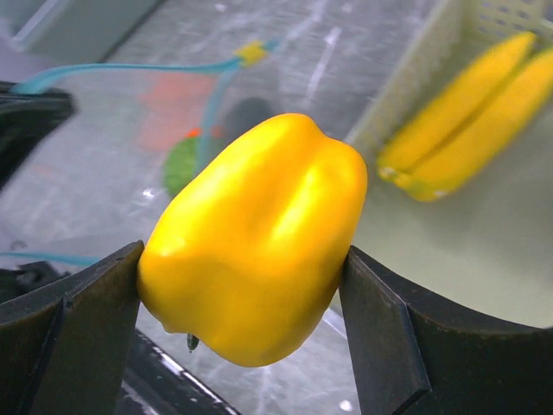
Please tell me the depth of the point at (174, 352) as seen from the camera.
Answer: It's roughly 443 millimeters from the lens.
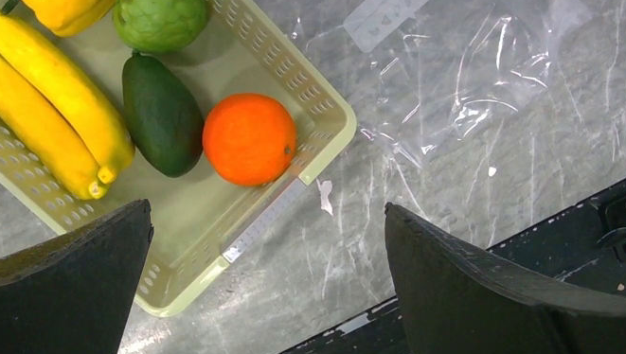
Please tell me the depth of the point at (255, 119) as seen from the camera.
Answer: It's roughly 302 millimeters from the lens.
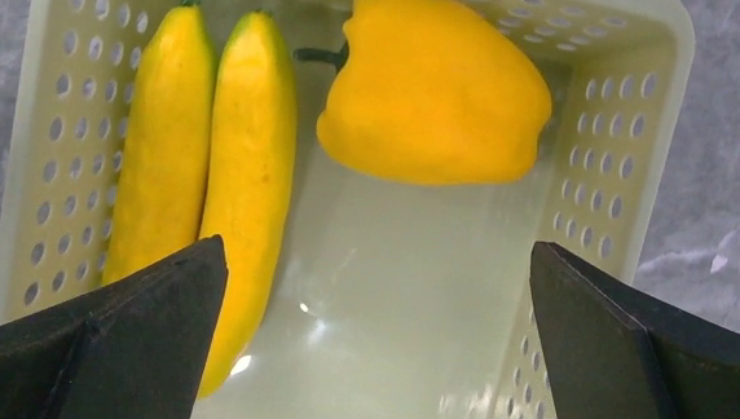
Please tell me the depth of the point at (108, 370) as seen from the camera.
Answer: It's roughly 93 millimeters from the lens.
